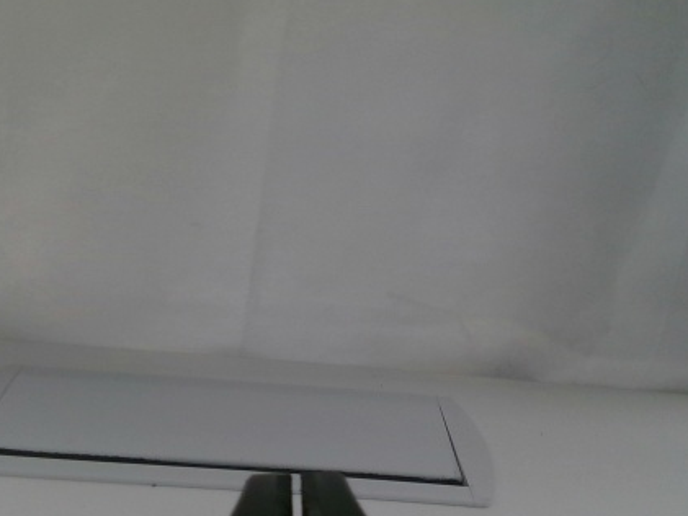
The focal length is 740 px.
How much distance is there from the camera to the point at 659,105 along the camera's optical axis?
0.508 m

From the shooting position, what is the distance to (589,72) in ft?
1.625

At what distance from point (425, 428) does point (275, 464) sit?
0.367 ft

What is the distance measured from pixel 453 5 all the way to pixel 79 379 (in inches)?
13.91

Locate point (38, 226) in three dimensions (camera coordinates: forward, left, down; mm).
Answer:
(528, 220, -23)

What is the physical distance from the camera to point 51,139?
1.643ft

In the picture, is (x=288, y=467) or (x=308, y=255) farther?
(x=308, y=255)

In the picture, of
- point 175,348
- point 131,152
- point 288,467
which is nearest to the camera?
point 288,467

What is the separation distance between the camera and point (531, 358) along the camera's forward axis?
58.9 centimetres

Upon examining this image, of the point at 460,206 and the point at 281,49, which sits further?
the point at 460,206

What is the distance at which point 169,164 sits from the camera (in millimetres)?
508

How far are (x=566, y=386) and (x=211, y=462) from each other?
294mm

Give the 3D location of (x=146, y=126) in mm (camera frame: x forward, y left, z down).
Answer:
(497, 134, -89)

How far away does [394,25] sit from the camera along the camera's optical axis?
0.474 meters

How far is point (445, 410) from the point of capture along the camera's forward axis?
52.6 cm

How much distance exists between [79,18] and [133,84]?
0.167ft

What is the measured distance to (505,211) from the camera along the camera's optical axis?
1.756 feet

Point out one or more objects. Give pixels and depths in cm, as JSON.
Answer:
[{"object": "panel", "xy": [213, 428], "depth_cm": 47.1}]
